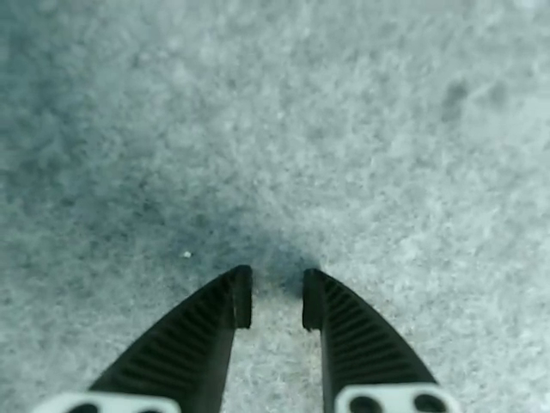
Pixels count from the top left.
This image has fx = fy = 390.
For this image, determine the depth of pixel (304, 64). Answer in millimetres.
About 95 mm.
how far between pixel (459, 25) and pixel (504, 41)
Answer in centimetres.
Estimated: 1.2 cm.
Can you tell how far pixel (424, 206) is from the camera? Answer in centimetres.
Around 11.1 cm.
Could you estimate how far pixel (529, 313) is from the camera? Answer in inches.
That's 4.9 in.
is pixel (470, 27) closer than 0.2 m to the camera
Yes
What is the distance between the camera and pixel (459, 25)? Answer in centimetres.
Close to 9.3 cm.
